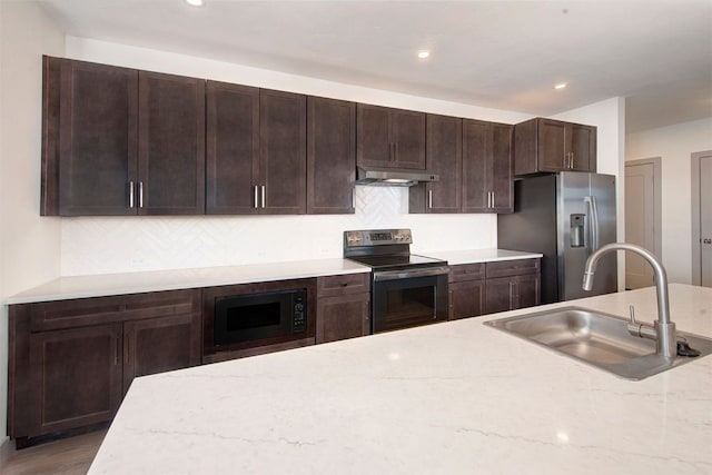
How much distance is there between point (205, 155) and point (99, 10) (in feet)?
3.35

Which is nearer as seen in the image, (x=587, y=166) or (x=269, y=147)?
(x=269, y=147)

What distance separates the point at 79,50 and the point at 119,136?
797 millimetres

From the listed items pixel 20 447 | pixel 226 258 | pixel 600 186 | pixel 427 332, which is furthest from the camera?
pixel 600 186

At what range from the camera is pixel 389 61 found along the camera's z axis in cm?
283

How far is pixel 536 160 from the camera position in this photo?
353 cm

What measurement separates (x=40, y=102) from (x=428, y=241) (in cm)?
332

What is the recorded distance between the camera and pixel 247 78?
2.93 metres

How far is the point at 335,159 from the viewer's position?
2.91 metres

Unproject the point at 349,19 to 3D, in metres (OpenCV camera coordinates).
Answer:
(-0.04, -1.42, 2.22)

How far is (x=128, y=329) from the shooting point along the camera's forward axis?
2.04 meters

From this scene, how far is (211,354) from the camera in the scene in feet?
7.41

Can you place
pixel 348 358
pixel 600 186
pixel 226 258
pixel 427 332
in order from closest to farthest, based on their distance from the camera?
pixel 348 358 → pixel 427 332 → pixel 226 258 → pixel 600 186

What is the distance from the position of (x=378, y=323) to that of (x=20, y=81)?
269cm

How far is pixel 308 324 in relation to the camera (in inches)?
99.5

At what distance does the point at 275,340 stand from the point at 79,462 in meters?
1.21

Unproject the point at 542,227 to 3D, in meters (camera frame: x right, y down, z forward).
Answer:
(1.91, -0.10, 3.49)

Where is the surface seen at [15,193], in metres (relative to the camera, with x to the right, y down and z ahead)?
(-1.86, -0.24, 1.86)

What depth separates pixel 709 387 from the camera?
857 mm

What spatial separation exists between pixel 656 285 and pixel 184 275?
8.44ft

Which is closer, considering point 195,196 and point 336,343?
point 336,343

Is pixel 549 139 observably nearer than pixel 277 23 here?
No

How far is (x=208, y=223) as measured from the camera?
9.05 ft
